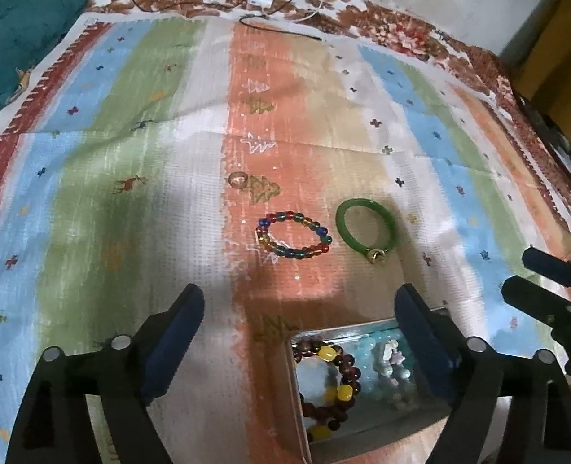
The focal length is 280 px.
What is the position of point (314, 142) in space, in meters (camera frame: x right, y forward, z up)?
(0.037, 0.347, 0.118)

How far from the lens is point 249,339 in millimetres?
213

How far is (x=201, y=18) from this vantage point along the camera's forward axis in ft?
1.532

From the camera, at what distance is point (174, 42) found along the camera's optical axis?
39.6cm

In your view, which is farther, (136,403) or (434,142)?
(434,142)

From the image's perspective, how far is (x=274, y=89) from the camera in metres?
0.388

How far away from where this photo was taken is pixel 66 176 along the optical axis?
9.01 inches

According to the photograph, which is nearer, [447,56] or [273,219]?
[273,219]

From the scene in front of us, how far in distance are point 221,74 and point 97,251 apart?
31.7 cm

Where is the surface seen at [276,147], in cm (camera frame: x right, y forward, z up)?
(-1.1, 32.5, 10.2)

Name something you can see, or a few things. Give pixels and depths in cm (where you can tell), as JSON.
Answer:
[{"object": "tin", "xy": [321, 452], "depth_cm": 16.4}, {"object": "bead bracelet", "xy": [293, 235]}, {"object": "bed", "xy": [115, 171], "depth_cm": 24.9}]

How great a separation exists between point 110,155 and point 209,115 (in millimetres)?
131

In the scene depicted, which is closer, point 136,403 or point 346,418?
point 136,403

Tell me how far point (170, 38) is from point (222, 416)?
22.93 inches

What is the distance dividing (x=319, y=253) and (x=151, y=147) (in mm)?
218

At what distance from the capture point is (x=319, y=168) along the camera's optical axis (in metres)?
0.327

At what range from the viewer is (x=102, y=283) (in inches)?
7.75

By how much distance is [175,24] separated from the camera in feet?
1.418
